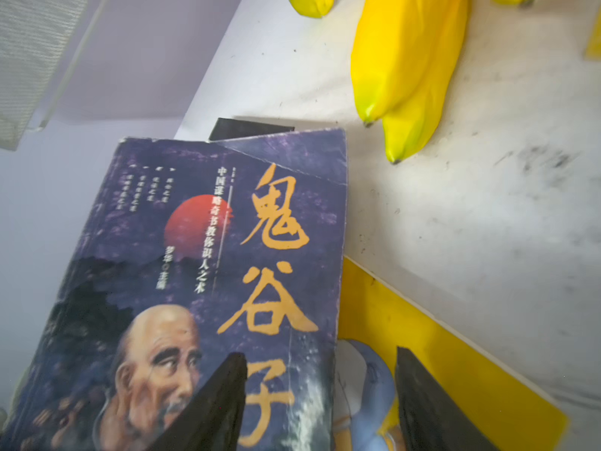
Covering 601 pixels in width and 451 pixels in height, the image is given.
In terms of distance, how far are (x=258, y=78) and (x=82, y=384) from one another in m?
0.274

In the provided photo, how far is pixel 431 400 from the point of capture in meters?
0.066

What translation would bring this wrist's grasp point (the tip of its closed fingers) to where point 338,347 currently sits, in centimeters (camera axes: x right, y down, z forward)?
(1.3, 1.1, 3.7)

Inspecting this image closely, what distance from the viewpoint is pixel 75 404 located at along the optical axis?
0.128 m

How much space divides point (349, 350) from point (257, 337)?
0.047 metres

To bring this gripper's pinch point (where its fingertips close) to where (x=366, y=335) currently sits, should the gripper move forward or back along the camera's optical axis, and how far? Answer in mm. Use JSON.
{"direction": "forward", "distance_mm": 29}

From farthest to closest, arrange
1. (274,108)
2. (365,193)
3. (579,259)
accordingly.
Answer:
(274,108), (365,193), (579,259)

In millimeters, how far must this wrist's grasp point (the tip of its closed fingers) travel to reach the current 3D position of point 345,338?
40

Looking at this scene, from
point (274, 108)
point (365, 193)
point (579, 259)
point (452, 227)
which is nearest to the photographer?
point (579, 259)

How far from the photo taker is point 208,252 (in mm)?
144

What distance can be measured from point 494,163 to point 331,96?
0.130m

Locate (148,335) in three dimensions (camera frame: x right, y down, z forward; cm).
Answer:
(-7.6, 5.1, 13.4)

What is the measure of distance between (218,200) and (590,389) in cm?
18.1

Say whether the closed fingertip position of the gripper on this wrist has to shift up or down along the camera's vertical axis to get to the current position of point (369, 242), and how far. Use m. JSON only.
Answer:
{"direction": "up", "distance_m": 0.039}

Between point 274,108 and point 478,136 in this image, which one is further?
point 274,108

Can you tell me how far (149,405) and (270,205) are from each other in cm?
10.6

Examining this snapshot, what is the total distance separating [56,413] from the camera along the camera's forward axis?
0.421ft

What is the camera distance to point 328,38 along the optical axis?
0.225 meters

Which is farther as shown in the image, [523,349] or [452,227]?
[452,227]

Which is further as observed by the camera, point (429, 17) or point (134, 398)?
point (134, 398)

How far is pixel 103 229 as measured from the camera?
0.153 meters

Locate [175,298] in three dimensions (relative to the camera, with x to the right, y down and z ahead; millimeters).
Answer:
(-65, 36, 138)

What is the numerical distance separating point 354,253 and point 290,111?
0.142m

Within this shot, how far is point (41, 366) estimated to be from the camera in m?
0.135

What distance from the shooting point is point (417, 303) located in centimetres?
12.8

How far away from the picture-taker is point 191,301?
137 millimetres

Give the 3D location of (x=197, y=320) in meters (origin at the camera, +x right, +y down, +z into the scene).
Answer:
(-0.052, 0.045, 0.134)
